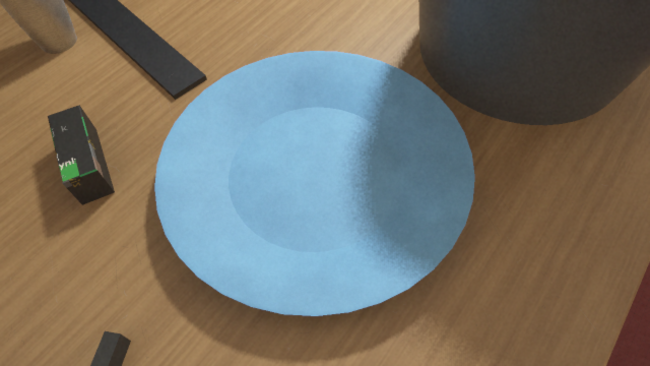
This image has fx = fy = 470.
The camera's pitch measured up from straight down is 33 deg.
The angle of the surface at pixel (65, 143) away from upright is 90 deg.
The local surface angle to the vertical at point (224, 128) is 70 deg.
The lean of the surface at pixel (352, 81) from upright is 69 deg.
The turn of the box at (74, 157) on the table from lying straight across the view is 64 deg.
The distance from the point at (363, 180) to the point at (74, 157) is 0.20 m.
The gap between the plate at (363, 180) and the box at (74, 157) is 0.04 m.
